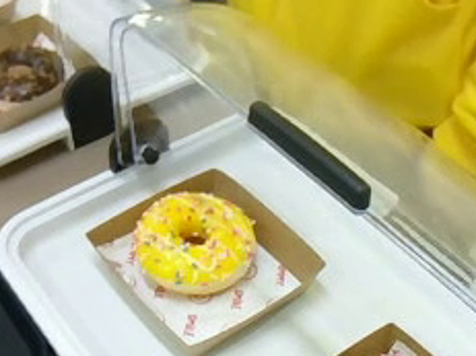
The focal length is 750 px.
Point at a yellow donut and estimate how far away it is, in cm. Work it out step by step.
Location: (196, 243)
Endpoints: (134, 244), (256, 244)
Size in the image = 256 - 134 = 122 px
Physical size ~ 9.4 cm
Depth = focal length * physical size / size in the image = 750 * 9.4 / 122 = 57.8 cm
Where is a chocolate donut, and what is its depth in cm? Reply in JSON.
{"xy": [23, 73], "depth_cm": 77.1}
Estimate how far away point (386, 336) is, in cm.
52.2
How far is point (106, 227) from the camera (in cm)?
62.3
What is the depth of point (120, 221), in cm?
62.8
